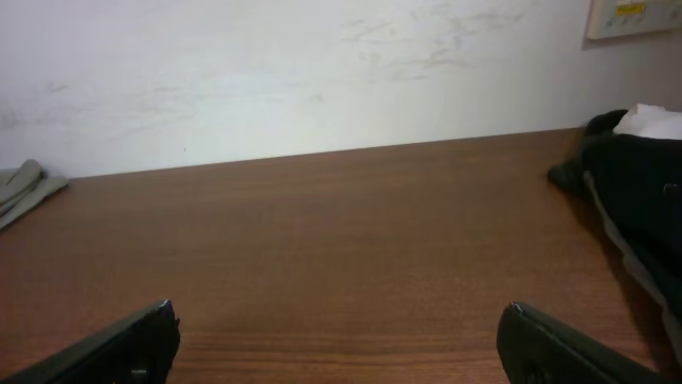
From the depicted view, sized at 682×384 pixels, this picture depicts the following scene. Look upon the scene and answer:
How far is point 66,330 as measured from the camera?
13.33 inches

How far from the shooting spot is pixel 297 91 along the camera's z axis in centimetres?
58.3

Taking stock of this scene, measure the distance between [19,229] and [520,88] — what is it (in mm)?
829

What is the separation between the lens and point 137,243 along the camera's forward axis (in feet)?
1.492

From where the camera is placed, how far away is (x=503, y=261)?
341mm

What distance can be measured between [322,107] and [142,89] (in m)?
0.314

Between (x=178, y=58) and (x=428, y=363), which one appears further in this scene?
(x=178, y=58)

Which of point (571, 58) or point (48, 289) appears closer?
point (48, 289)

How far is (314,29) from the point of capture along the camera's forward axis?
0.533 meters

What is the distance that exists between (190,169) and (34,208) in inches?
10.39

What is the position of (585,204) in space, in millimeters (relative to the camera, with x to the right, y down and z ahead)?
(292, 16, 404)

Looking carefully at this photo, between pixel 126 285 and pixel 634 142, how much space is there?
576 mm

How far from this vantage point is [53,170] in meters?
0.688

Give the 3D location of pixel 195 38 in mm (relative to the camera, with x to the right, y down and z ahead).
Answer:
(-227, -242, 548)

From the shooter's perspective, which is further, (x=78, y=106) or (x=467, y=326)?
(x=78, y=106)

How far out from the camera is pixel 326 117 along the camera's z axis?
0.604 m

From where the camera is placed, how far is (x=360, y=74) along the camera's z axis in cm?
56.3

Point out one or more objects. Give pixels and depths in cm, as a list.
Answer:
- wall plate (634, 16): 49.5 cm
- white wall (319, 74): 56.7 cm
